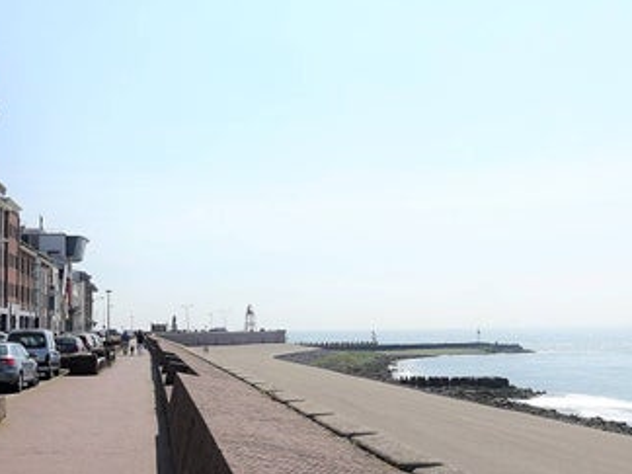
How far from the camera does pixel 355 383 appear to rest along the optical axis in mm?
59941

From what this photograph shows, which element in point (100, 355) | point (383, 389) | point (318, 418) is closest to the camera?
point (318, 418)

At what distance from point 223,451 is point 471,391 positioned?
5509 cm

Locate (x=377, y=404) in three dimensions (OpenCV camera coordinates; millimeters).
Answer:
(2549, 7034, 42116)

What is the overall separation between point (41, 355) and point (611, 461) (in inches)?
736

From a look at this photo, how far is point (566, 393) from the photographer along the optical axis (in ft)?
217

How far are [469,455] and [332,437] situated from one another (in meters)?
14.5

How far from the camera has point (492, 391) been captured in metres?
61.8

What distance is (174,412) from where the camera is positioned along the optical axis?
1500 centimetres

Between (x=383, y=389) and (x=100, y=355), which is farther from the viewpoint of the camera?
(x=383, y=389)

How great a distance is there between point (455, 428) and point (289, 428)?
22.7 m

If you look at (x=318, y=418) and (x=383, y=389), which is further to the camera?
(x=383, y=389)

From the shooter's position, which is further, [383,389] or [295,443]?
[383,389]

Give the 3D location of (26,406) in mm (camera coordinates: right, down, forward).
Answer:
(-6532, 3833, 22009)

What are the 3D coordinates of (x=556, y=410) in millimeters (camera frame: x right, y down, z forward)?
(11126, 8091, 47519)

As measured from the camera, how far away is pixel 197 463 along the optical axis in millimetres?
8887

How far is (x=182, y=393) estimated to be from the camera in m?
14.1

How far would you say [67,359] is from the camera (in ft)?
123

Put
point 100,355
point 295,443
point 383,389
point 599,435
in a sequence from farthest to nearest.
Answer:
point 383,389
point 100,355
point 599,435
point 295,443

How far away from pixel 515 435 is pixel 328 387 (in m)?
22.9

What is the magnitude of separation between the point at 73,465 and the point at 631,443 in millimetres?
22197

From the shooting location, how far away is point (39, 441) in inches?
596

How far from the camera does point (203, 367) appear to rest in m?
27.1
